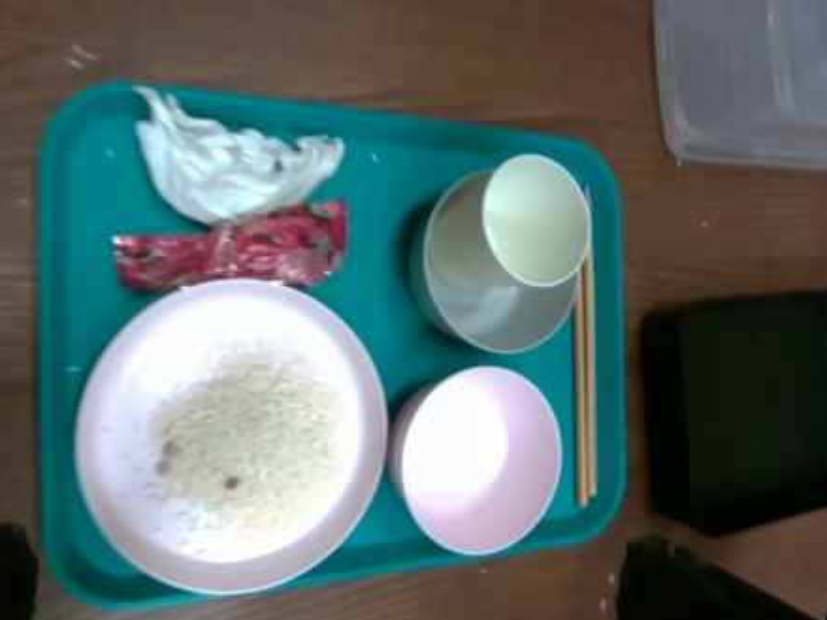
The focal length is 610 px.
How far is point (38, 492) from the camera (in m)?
0.34
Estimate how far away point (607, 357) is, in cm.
47.7
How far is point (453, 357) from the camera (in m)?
0.44
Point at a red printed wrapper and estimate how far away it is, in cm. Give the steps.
Position in the image: (279, 245)
Edges: (118, 277), (345, 238)
Span in pixels = √((345 − 118)² + (277 − 238)²) = 230 px
Actual span ≈ 13.3 cm
Distance = focal length × actual span / span in pixels = 610 × 13.3 / 230 = 35.3 cm
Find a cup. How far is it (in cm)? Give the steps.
Position in the image: (509, 238)
Edges: (437, 221), (590, 221)
Span in pixels = 590 − 437 = 153 px
Actual span ≈ 9.0 cm
Distance = focal length × actual span / span in pixels = 610 × 9.0 / 153 = 35.9 cm
